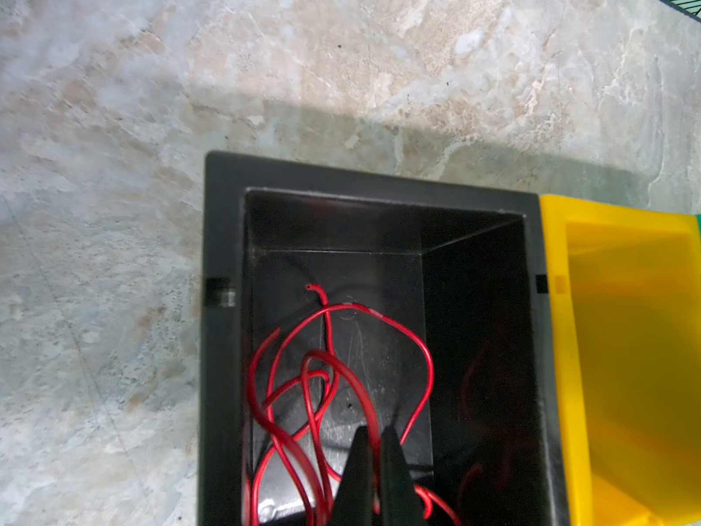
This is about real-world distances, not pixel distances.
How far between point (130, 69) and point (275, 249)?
104 millimetres

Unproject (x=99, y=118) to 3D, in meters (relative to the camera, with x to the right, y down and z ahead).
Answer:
(-0.113, -0.062, 0.145)

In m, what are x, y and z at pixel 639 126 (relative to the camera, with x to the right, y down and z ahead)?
(0.289, -0.128, 0.276)

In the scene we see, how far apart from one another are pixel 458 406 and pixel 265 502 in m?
0.10

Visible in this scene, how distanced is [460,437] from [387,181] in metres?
0.12

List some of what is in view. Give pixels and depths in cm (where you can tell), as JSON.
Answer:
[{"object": "yellow bin", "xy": [616, 214], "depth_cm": 12.8}, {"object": "black bin", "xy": [366, 182], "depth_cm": 9.3}, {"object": "red cable", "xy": [411, 336]}]

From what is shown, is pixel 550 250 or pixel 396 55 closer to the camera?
pixel 550 250

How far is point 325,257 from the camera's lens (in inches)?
6.42

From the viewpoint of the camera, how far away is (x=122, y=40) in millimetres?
152

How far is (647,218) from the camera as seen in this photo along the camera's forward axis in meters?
0.14

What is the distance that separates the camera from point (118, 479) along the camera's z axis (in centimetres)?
12.9

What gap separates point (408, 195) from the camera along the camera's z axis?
0.10 meters

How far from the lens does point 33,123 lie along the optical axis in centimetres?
13.8

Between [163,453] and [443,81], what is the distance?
258 mm

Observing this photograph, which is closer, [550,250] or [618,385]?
[550,250]

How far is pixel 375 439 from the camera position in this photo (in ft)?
0.28

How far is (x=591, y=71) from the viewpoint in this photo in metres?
0.26

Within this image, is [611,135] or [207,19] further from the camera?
[611,135]
